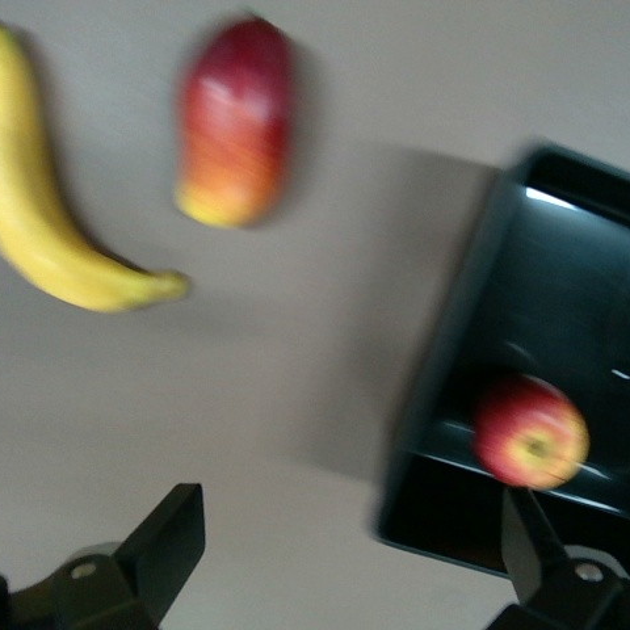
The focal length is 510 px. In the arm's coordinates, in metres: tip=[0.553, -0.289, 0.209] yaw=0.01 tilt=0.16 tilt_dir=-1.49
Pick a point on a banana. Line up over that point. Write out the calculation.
Banana: at (28, 197)
Going straight down, the gripper lands at: (366, 334)
Error right in the image ≈ -0.208 m
Error up in the image ≈ 0.103 m
Image right, in the arm's axes = (cos(yaw), sin(yaw)) = (cos(0.01), sin(0.01)) = (1.000, 0.010)
Image up, in the arm's axes = (-sin(yaw), cos(yaw)) = (-0.010, 1.000)
Move = error right × image right + error up × image up = -0.208 × (1.000, 0.010) + 0.103 × (-0.010, 1.000) = (-0.209, 0.101) m
New position = tip + move = (0.553, -0.289) + (-0.209, 0.101) = (0.344, -0.188) m
Distance to move = √((-0.209)² + 0.101²) = 0.232 m
Lined up before moving (within 0.02 m)? 0.232 ≥ 0.02, so no
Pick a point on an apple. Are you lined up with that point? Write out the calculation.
Apple: at (529, 429)
Going straight down, the gripper lands at: (366, 334)
Error right in the image ≈ 0.105 m
Error up in the image ≈ -0.049 m
Image right, in the arm's axes = (cos(yaw), sin(yaw)) = (cos(0.01), sin(0.01)) = (1.000, 0.010)
Image up, in the arm's axes = (-sin(yaw), cos(yaw)) = (-0.010, 1.000)
Move = error right × image right + error up × image up = 0.105 × (1.000, 0.010) + (-0.049) × (-0.010, 1.000) = (0.105, -0.048) m
New position = tip + move = (0.553, -0.289) + (0.105, -0.048) = (0.658, -0.337) m
Distance to move = √(0.105² + (-0.048)²) = 0.115 m
Lined up (within 0.02 m)? 0.115 ≥ 0.02, so no
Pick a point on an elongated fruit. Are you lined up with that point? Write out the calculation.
Elongated fruit: at (234, 138)
Going straight down, the gripper lands at: (366, 334)
Error right in the image ≈ -0.069 m
Error up in the image ≈ 0.132 m
Image right, in the arm's axes = (cos(yaw), sin(yaw)) = (cos(0.01), sin(0.01)) = (1.000, 0.010)
Image up, in the arm's axes = (-sin(yaw), cos(yaw)) = (-0.010, 1.000)
Move = error right × image right + error up × image up = -0.069 × (1.000, 0.010) + 0.132 × (-0.010, 1.000) = (-0.070, 0.131) m
New position = tip + move = (0.553, -0.289) + (-0.070, 0.131) = (0.483, -0.158) m
Distance to move = √((-0.070)² + 0.131²) = 0.149 m
Lined up (within 0.02 m)? 0.149 ≥ 0.02, so no
